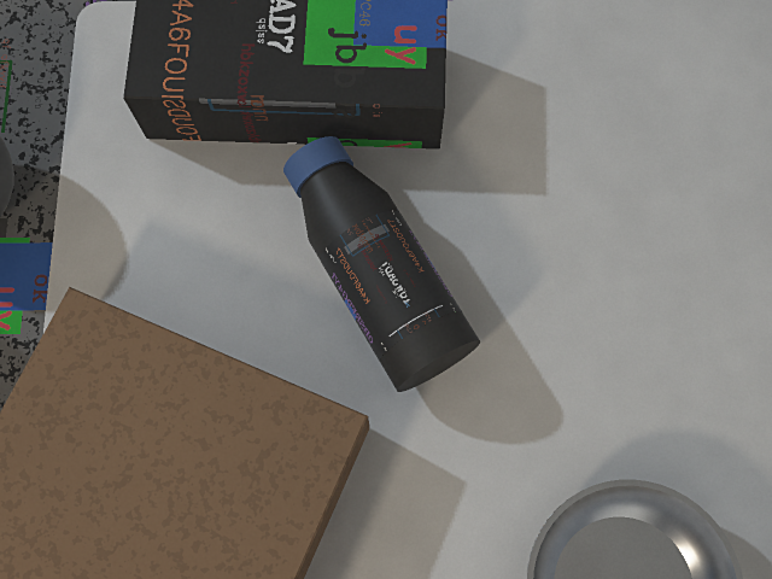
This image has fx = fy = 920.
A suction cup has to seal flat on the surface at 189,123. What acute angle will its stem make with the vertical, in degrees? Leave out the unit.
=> 90
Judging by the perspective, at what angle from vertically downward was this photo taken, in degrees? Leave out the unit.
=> 16
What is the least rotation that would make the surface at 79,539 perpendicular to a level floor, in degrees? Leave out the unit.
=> 90
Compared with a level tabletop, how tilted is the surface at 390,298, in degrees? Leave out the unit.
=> 16
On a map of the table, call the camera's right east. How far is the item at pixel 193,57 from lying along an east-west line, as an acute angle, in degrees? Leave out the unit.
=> 2
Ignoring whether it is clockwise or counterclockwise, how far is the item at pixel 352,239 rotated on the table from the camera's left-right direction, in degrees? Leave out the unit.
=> 60
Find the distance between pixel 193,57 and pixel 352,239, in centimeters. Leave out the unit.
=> 11.4
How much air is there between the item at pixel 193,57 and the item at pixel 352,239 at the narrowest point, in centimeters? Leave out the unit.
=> 0.8
